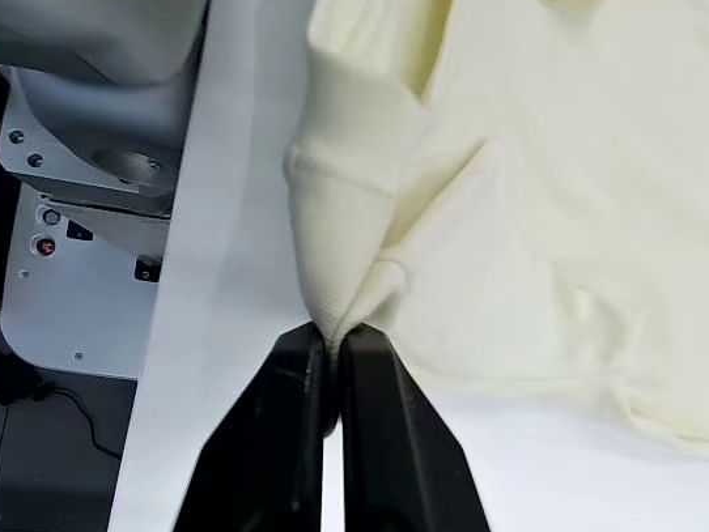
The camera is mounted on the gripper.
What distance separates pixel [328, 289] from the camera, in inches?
3.3 inches.
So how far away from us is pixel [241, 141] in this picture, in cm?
18.4 centimetres.
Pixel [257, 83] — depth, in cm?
18.7 centimetres.
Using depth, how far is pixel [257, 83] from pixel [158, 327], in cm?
11.8 centimetres.
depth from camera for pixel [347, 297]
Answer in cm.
8.4 centimetres.
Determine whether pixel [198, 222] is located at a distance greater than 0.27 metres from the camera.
No.
